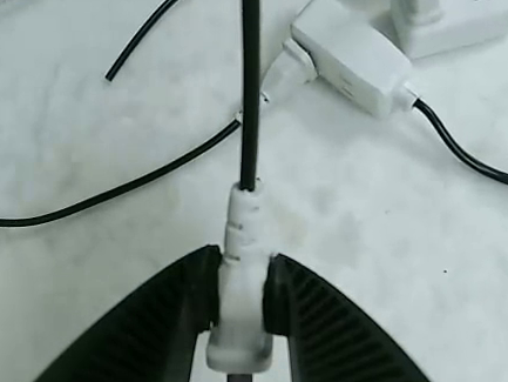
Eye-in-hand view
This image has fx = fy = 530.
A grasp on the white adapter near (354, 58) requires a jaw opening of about 1.1 inches.
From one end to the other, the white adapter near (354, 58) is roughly 2.2 inches.
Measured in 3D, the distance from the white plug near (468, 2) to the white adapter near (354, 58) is 2.0 inches.
